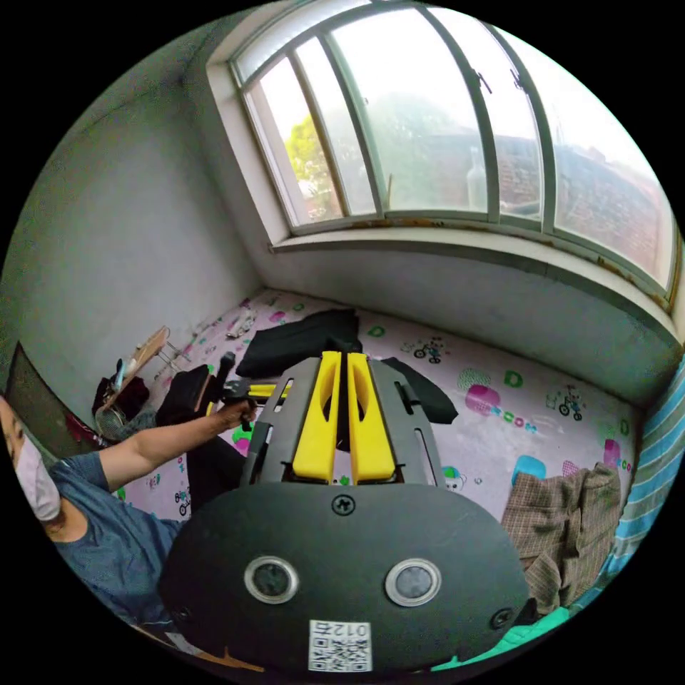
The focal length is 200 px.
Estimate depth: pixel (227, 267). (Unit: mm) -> 1442
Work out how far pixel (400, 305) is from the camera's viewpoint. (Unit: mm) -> 875
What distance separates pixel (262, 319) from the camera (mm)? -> 1268
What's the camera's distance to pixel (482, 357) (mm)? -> 658
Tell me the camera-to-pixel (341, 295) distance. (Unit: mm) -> 1099
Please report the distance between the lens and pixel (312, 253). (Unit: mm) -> 1017
